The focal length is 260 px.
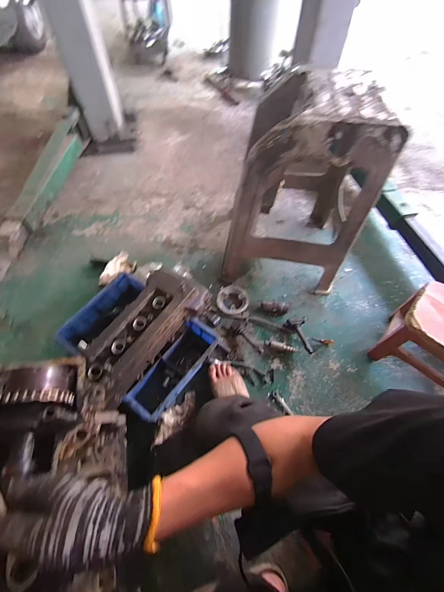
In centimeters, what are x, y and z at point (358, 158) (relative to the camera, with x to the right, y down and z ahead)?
(34.9, -35.1, 66.8)

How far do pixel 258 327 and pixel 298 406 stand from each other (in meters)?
0.293

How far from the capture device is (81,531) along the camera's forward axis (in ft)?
0.728

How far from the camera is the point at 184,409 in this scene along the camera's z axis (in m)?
0.805

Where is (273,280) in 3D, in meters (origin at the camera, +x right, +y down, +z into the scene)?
(0.220, -0.068, 1.119)

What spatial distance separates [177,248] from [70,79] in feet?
3.501

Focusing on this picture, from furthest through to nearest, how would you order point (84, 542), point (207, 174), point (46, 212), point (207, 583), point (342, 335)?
point (207, 174)
point (46, 212)
point (342, 335)
point (207, 583)
point (84, 542)

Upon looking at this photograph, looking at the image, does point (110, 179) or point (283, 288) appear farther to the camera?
point (110, 179)

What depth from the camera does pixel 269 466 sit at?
0.291 meters

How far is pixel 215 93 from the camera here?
1991 millimetres

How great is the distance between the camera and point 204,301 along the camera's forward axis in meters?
0.876

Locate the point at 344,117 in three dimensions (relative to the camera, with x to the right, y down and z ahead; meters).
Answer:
(0.284, -0.415, 0.608)

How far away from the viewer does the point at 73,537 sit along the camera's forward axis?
21.8 centimetres

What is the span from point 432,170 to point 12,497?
2.407 meters

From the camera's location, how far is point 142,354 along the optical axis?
74.5 cm

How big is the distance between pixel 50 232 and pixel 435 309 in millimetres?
1494

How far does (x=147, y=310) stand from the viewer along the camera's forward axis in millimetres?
801

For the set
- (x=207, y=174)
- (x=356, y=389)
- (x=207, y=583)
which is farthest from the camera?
(x=207, y=174)

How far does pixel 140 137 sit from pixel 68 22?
541 mm

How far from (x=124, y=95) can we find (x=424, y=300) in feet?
7.659

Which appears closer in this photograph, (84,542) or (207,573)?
(84,542)

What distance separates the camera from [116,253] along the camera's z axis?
1.127 m

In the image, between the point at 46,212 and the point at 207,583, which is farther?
the point at 46,212
